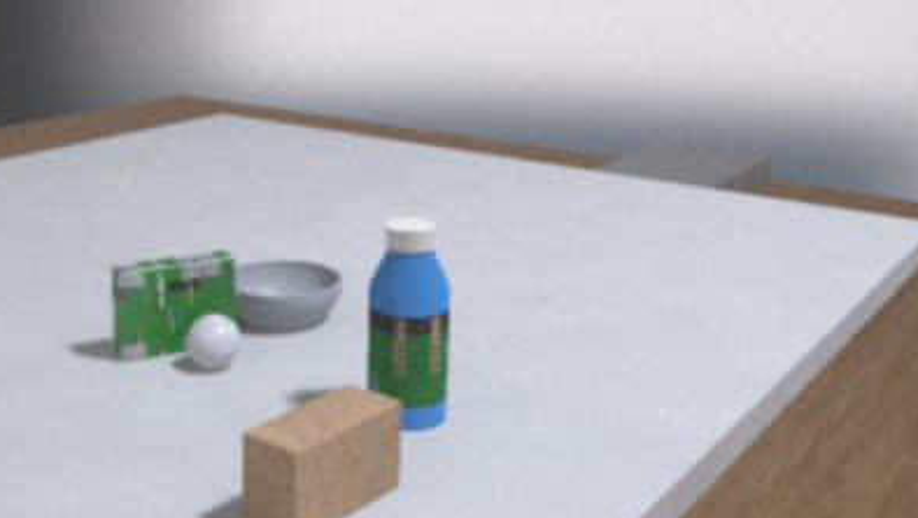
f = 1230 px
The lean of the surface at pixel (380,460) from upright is 0 degrees.
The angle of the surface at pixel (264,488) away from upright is 0 degrees.
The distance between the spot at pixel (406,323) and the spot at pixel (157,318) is 20.7 cm.
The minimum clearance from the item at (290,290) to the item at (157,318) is 0.9 cm.
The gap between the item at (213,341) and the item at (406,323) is 10.6 cm.
